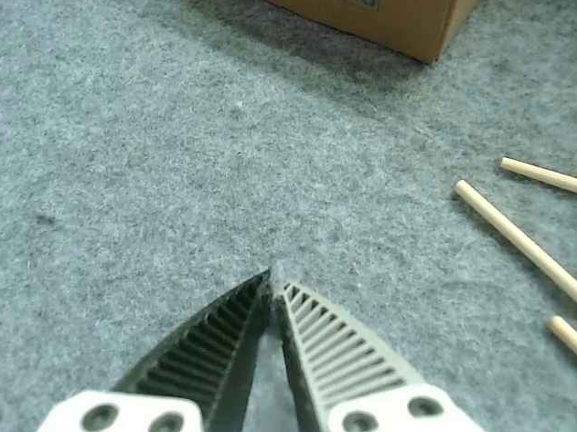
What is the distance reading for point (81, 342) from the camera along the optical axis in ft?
0.55

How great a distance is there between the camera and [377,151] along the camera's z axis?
0.19m

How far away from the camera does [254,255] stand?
17.6 centimetres

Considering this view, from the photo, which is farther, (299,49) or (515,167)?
(299,49)

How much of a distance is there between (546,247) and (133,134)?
194 mm

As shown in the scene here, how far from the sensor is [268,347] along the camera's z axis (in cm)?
15.2

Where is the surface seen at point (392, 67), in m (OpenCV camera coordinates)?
(0.053, -0.075, 0.209)

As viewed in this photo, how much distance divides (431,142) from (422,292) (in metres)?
0.07

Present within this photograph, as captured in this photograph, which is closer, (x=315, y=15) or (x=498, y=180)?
(x=498, y=180)

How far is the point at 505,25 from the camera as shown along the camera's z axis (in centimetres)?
21.3

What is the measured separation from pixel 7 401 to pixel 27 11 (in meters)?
0.23

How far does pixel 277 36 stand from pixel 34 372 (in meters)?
0.20

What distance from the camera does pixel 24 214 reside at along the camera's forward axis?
19.6 centimetres

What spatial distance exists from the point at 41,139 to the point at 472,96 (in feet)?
0.71

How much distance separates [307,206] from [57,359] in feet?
0.39

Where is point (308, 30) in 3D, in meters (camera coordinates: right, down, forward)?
(0.011, -0.101, 0.225)

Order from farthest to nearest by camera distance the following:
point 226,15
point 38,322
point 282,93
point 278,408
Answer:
point 226,15 > point 282,93 > point 38,322 > point 278,408

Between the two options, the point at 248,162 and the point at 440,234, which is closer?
the point at 440,234

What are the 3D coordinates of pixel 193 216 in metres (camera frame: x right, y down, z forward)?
(-0.043, 0.000, 0.187)

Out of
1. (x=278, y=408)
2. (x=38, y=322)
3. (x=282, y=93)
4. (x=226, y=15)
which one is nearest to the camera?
(x=278, y=408)

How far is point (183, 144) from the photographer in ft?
0.67

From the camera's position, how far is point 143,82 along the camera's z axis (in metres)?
0.22

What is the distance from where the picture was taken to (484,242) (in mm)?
168
